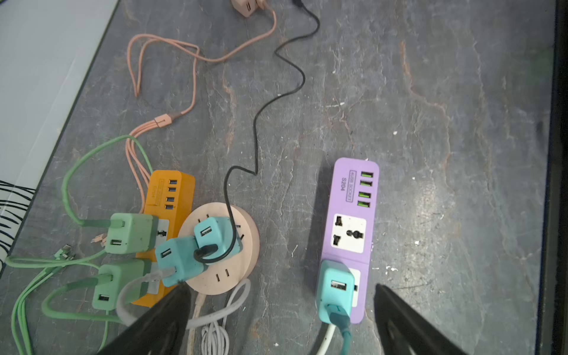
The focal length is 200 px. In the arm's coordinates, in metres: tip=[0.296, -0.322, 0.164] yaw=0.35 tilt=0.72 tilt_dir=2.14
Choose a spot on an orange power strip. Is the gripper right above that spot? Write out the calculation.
Orange power strip: pixel (168, 205)
Going straight down, the gripper lands at: (304, 255)
Error right in the picture ~ -0.174 m
Error up in the picture ~ 0.060 m
Picture right, in the arm's axes = (cos(yaw), sin(yaw)) = (cos(0.35), sin(0.35)) = (0.939, 0.343)
Picture up, in the arm's axes = (-sin(yaw), cos(yaw)) = (-0.343, 0.939)
Move = error right * picture right + error up * picture up = -0.174 * (0.939, 0.343) + 0.060 * (-0.343, 0.939) = (-0.184, -0.003) m
Goal = tip + move = (0.296, -0.322) + (-0.184, -0.003) = (0.112, -0.325) m
Length of the move = sqrt((-0.184)**2 + (-0.003)**2) = 0.184 m
Lined up (within 0.02 m)? 0.184 >= 0.02, so no
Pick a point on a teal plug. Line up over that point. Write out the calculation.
Teal plug: pixel (214, 231)
Going straight down, the gripper lands at: (304, 255)
Error right in the picture ~ -0.082 m
Error up in the picture ~ 0.029 m
Picture right, in the arm's axes = (cos(yaw), sin(yaw)) = (cos(0.35), sin(0.35)) = (0.939, 0.343)
Picture up, in the arm's axes = (-sin(yaw), cos(yaw)) = (-0.343, 0.939)
Move = error right * picture right + error up * picture up = -0.082 * (0.939, 0.343) + 0.029 * (-0.343, 0.939) = (-0.087, -0.001) m
Goal = tip + move = (0.296, -0.322) + (-0.087, -0.001) = (0.209, -0.323) m
Length of the move = sqrt((-0.087)**2 + (-0.001)**2) = 0.087 m
Lined up already (within 0.02 m)? 0.087 >= 0.02, so no
